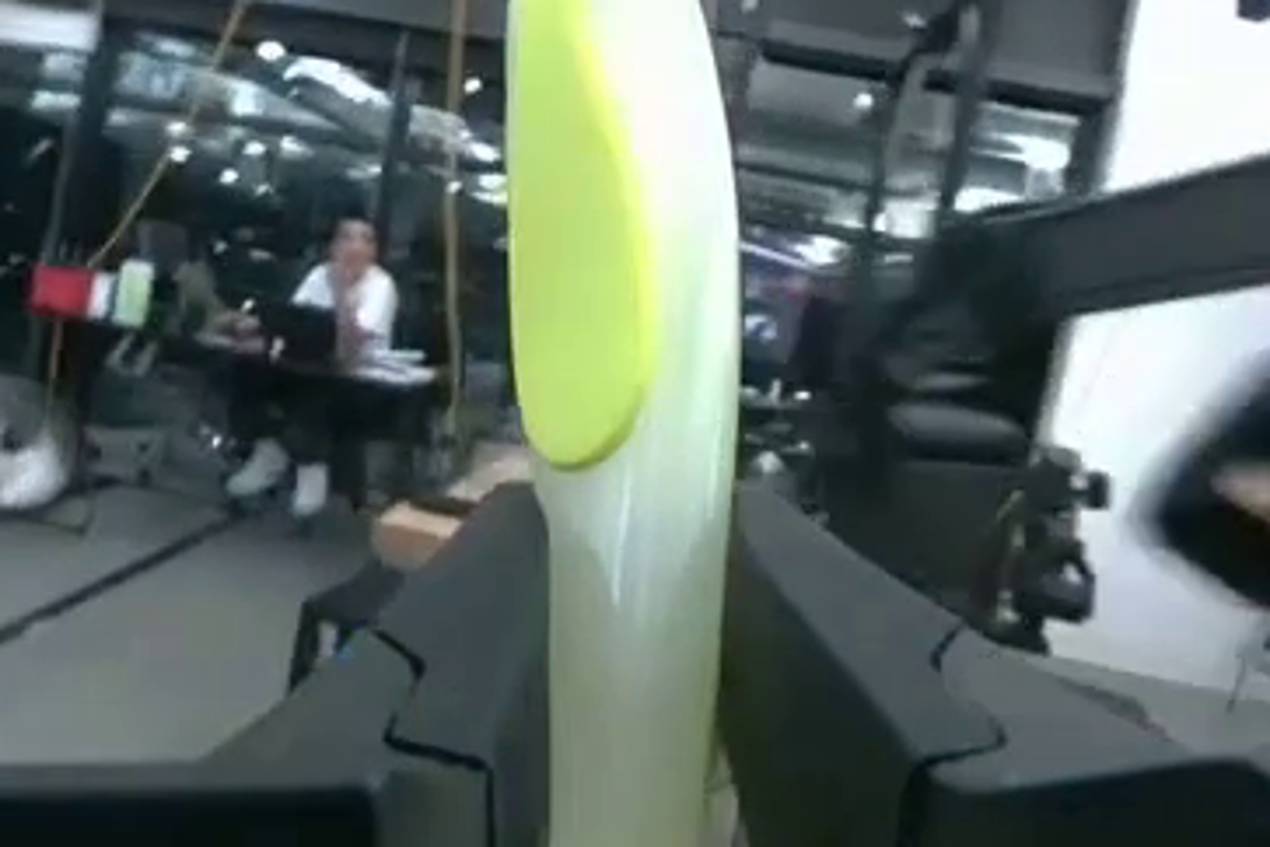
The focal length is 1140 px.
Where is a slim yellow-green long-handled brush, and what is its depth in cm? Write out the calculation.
Location: (617, 145)
Endpoints: (515, 339), (735, 324)
Size in the image = √((735 − 515)² + (339 − 324)²) = 221 px
Actual size ≈ 1.9 cm
Depth = focal length × actual size ÷ size in the image = 1140 × 1.9 ÷ 221 = 9.8 cm
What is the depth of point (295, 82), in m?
4.649
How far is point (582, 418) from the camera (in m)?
0.093
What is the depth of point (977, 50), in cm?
167.9
